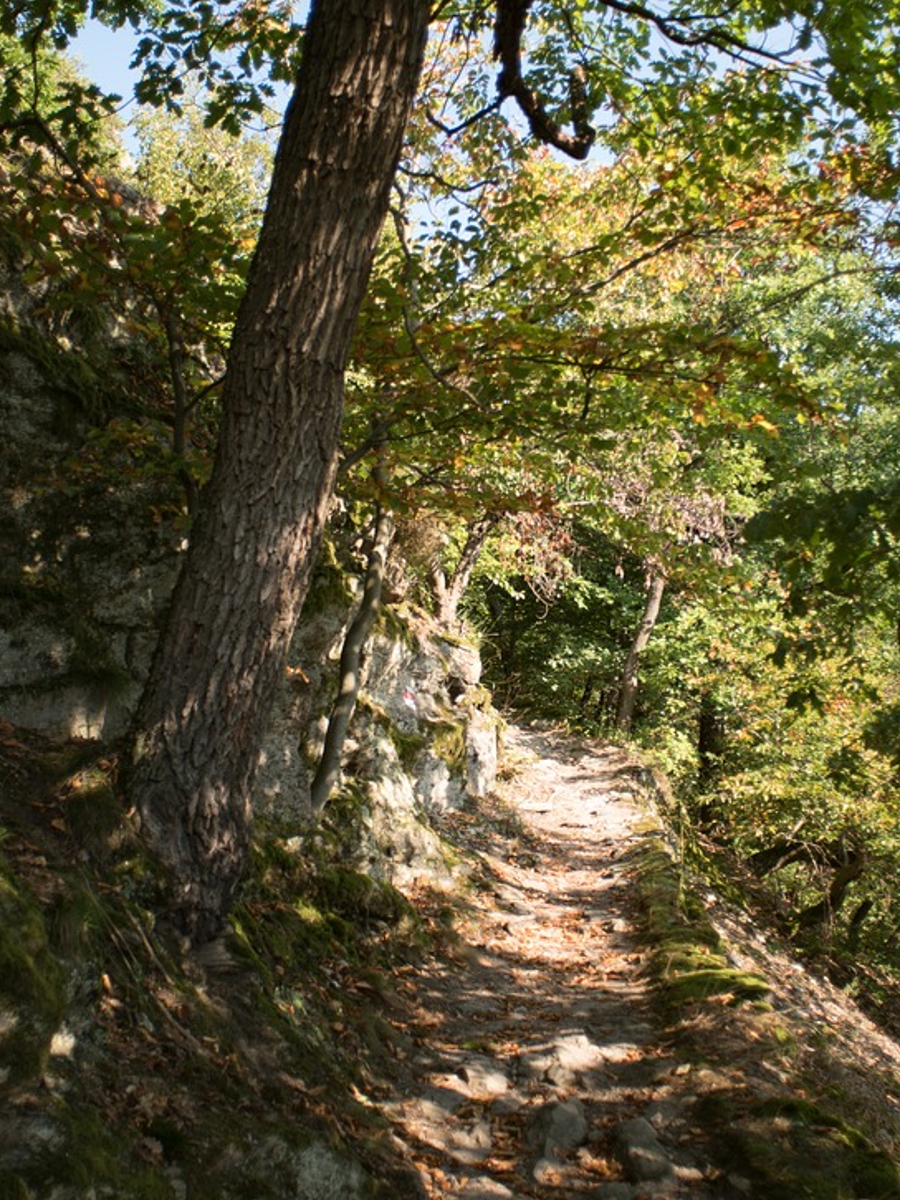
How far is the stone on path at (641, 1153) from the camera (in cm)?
516.8
